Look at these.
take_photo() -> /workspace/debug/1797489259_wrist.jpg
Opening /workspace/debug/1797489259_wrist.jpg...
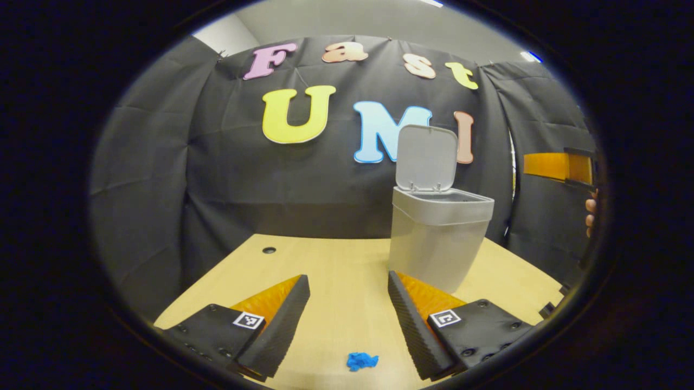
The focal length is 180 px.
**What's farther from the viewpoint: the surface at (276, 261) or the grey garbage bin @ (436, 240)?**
The surface at (276, 261)

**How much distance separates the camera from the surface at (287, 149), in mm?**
714 mm

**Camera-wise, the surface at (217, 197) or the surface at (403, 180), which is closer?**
The surface at (403, 180)

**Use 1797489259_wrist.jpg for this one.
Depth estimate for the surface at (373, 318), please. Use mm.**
332 mm

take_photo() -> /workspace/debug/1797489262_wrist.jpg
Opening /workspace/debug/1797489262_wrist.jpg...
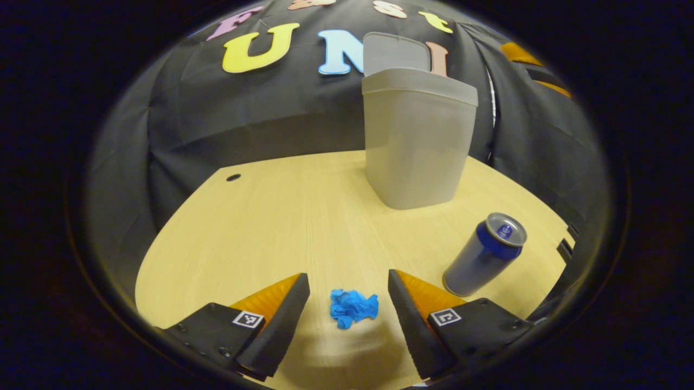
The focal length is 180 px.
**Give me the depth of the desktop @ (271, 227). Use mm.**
315 mm

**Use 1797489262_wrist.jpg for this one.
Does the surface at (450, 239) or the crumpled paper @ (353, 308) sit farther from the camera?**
The surface at (450, 239)

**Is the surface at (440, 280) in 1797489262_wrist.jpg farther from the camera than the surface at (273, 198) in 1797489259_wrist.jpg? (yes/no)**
No

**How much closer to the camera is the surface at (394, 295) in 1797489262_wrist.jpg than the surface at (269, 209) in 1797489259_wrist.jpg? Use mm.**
658 mm

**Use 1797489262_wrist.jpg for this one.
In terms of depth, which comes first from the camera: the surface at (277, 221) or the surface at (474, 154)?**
The surface at (277, 221)

